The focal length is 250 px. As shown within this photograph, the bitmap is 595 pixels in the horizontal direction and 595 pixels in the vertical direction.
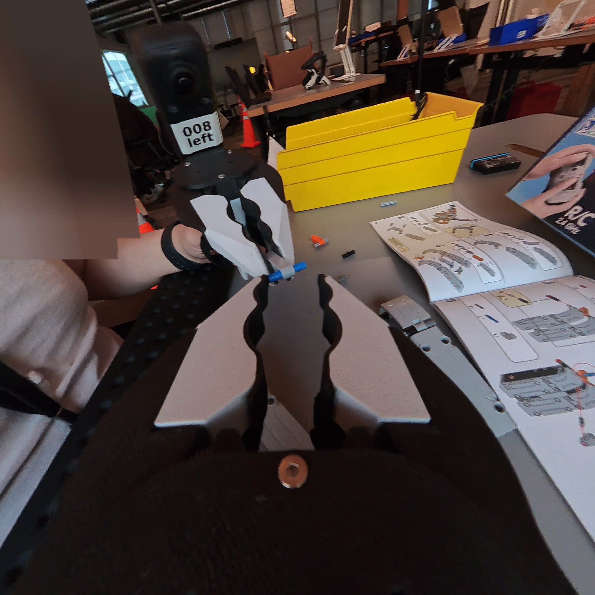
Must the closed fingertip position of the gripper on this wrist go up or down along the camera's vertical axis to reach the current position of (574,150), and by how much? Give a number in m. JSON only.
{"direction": "up", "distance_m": 0.123}

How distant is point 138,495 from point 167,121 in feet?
0.784

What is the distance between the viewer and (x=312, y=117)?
145.2 centimetres

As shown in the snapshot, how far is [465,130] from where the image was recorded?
34.7cm

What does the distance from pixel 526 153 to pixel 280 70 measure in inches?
103.04

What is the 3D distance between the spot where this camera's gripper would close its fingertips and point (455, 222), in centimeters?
27.2

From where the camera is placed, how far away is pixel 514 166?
394 mm

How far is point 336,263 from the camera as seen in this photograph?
31.2cm

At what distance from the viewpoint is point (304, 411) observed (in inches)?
7.23

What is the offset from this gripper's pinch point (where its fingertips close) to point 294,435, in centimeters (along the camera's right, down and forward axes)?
(0.0, 10.2, 0.8)

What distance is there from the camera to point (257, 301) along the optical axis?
10.8 cm

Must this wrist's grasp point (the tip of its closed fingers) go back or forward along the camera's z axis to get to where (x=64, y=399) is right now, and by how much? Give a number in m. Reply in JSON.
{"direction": "forward", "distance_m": 0.057}

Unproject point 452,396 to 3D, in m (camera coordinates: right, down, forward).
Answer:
(0.043, 0.027, 0.069)

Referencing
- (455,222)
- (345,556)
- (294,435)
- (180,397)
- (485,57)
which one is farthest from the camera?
(485,57)

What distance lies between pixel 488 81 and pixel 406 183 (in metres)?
5.205

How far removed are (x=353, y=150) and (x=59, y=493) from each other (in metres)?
0.461

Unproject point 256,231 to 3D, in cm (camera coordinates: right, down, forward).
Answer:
(-3.7, -5.8, 22.0)

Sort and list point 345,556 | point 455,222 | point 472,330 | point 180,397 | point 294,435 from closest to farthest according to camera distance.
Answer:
point 345,556, point 180,397, point 294,435, point 472,330, point 455,222

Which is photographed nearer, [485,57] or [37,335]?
[37,335]

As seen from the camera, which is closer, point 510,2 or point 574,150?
point 574,150

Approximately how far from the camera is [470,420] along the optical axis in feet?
0.207

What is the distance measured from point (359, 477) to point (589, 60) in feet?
8.269

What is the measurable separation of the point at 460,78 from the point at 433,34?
26.52 inches

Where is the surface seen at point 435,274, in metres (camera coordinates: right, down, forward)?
(0.130, -0.022, 0.236)

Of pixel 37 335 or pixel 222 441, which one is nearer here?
pixel 222 441

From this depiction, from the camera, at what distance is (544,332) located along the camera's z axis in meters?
0.183

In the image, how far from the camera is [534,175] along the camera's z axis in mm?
259
